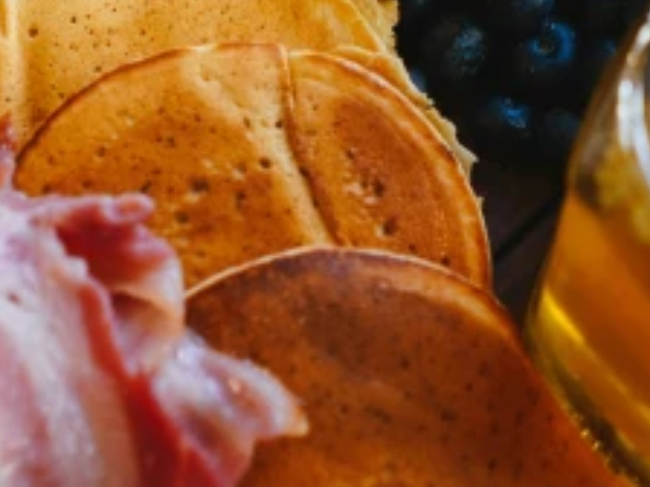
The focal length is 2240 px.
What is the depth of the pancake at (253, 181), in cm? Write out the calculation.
Edges: (16, 172), (468, 175)
Actual size ≈ 8.4 cm
Size in pixels = √((468 - 16)² + (175 - 172)²) = 452 px
Distance = focal length · actual size / size in pixels = 2240 · 8.4 / 452 = 41.6 cm
